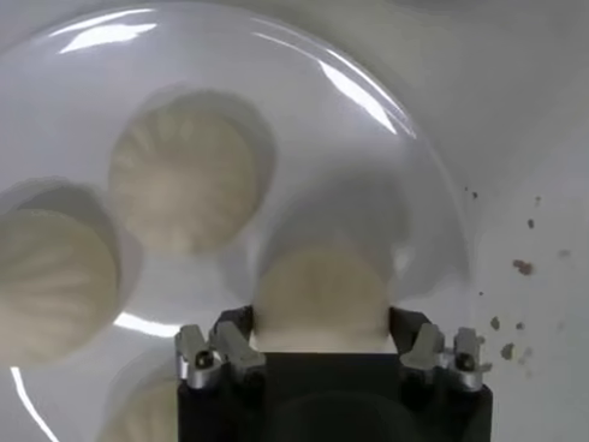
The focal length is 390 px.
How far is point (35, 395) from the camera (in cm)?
22.1
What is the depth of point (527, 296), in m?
0.26
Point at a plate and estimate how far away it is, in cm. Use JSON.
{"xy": [16, 142], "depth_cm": 21.3}
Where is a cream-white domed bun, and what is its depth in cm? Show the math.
Position in the image: (27, 302)
Edge pixels: (19, 210), (32, 366)
Apparent size = √((32 - 19)² + (366 - 210)²) = 157 px
Real size ≈ 8.1 cm
Depth = focal length × real size / apparent size = 390 × 8.1 / 157 = 20.1 cm
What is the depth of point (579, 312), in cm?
26.7
